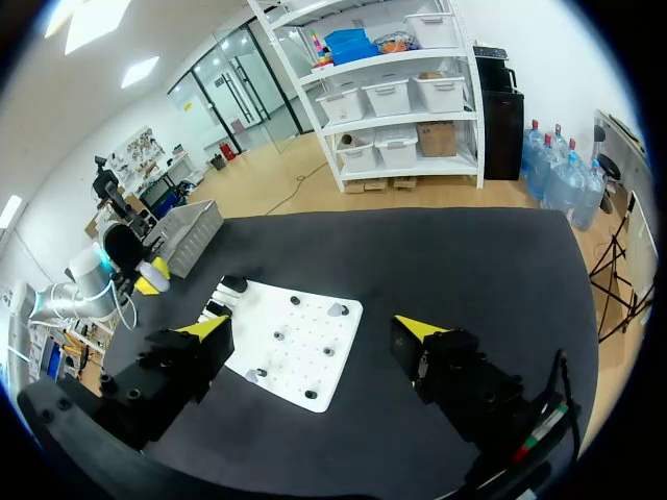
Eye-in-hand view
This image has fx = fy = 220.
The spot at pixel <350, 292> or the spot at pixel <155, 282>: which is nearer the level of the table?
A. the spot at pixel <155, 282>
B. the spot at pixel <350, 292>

B

